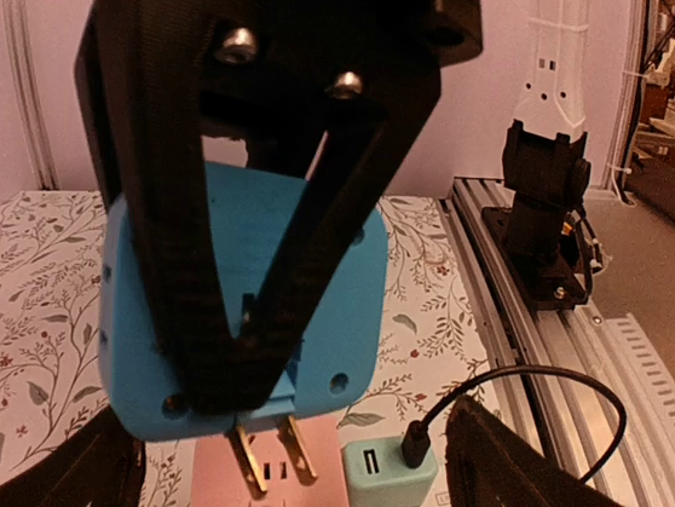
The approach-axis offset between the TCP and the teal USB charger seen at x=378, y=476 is 0.023 metres.
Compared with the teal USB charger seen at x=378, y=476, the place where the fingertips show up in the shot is higher.
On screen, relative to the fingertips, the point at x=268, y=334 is higher.
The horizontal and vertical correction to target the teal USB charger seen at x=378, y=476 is 0.035 metres right and 0.074 metres down.
